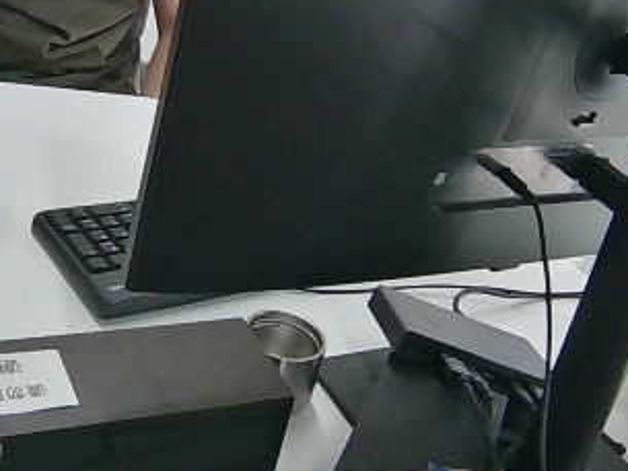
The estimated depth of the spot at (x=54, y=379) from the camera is 53 cm.
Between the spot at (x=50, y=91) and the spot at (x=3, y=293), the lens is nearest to the spot at (x=3, y=293).
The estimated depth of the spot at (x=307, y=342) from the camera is 67 cm.
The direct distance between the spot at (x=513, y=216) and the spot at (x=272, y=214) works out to 17 cm.
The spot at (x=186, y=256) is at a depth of 50 cm.
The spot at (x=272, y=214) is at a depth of 51 cm.
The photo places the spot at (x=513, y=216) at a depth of 61 cm.
